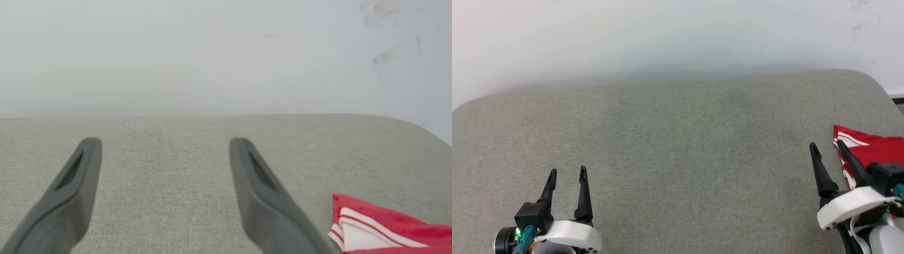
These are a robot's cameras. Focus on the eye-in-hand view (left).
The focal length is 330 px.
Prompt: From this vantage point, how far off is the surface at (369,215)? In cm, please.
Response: That's 29.7cm.

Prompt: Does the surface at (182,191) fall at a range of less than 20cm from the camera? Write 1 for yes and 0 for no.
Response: 0

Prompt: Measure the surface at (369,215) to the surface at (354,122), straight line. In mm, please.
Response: About 215mm.

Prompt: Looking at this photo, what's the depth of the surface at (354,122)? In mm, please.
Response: Approximately 489mm.

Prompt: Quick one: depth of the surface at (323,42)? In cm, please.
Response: Looks like 62.9cm.

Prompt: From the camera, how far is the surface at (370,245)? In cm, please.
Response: About 27.1cm from the camera.

